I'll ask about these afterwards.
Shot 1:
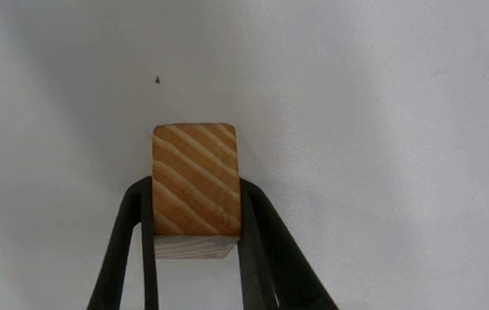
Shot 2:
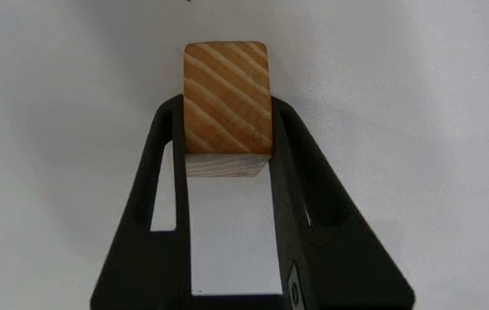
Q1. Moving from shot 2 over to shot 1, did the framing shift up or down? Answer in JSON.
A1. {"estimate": "up"}

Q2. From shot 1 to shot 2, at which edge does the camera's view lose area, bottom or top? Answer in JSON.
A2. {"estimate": "top"}

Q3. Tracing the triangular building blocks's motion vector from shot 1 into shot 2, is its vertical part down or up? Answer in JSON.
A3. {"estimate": "up"}

